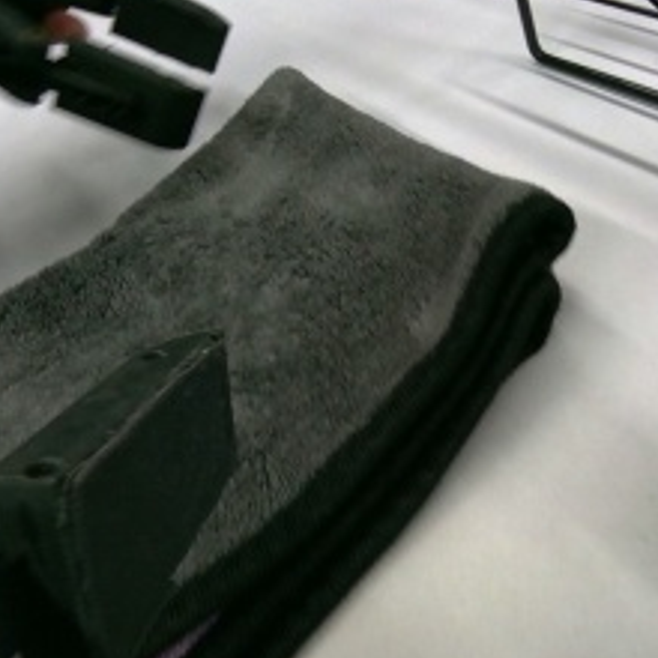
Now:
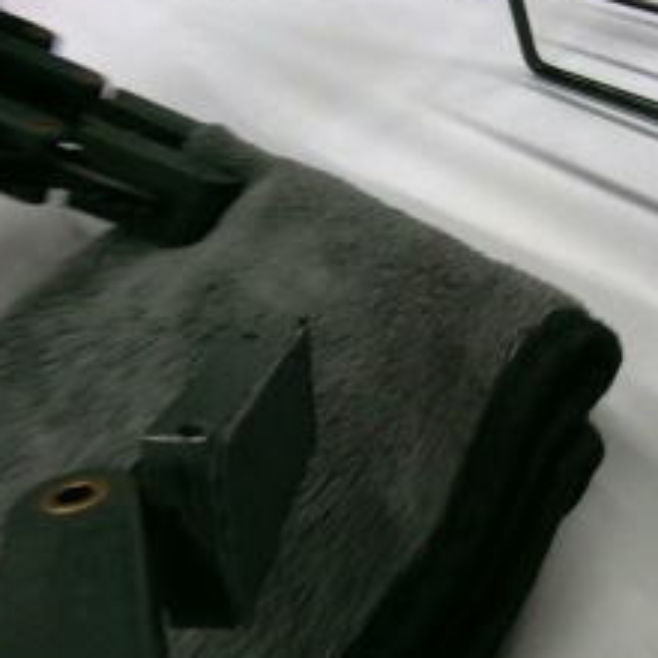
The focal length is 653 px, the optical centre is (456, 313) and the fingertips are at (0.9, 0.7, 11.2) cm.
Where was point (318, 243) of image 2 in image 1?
[368, 169]
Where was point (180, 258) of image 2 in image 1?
[256, 178]
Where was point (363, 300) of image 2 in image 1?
[399, 205]
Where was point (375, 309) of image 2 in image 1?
[408, 209]
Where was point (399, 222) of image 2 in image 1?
[428, 153]
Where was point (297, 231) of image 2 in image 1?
[351, 160]
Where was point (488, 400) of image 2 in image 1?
[482, 253]
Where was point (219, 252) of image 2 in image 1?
[288, 175]
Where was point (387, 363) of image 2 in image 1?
[415, 243]
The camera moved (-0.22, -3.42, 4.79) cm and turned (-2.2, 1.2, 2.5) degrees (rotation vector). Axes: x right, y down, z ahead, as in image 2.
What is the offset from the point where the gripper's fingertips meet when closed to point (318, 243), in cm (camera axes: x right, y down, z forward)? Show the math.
Match in image 1: (368, 169)
Lens distortion: small
Corrected for the turn = (368, 169) rotated by (2.2, -1.2, -2.5) degrees = (346, 146)
Disparity in y = 146 - 243 = -97 px
Pixels from centre = 146 - 313 = -167 px
Depth = (focal length × move down - pixels from centre × move ahead) / disparity = (653 × (-3.42) - (-167) × 4.79) / (-97) = (-2233.26 - (-799.93)) / (-97) = -1433.33 / (-97) = 14.8 cm
Right of the camera = (x - centre x) × depth / focal length = (318 - 456) × 14.8 / 653 = -3.1 cm
Down from the camera = (y - centre y) × depth / focal length = (243 - 313) × 14.8 / 653 = -1.6 cm
Offset = (right, down, depth) - fingertips = (-3.1, -1.6, 14.8) - (0.9, 0.7, 11.2) = (-4.0, -2.3, 3.6) cm
Would closing now pinch that exact spot? no
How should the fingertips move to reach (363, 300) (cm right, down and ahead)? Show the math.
Match in image 1: (399, 205)
Lens distortion: small
Corrected for the turn = (399, 205) rotated by (2.2, -1.2, -2.5) degrees = (379, 182)
Disparity in y = 182 - 300 = -118 px
Pixels from centre = 182 - 313 = -131 px
Depth = (focal length × move down - pixels from centre × move ahead) / disparity = (653 × (-3.42) - (-131) × 4.79) / (-118) = (-2233.26 - (-627.49)) / (-118) = -1605.77 / (-118) = 13.6 cm
Right of the camera = (x - centre x) × depth / focal length = (363 - 456) × 13.6 / 653 = -1.9 cm
Down from the camera = (y - centre y) × depth / focal length = (300 - 313) × 13.6 / 653 = -0.3 cm
Offset = (right, down, depth) - fingertips = (-1.9, -0.3, 13.6) - (0.9, 0.7, 11.2) = (-2.8, -1.0, 2.4) cm
Would closing now pinch that exact spot? no
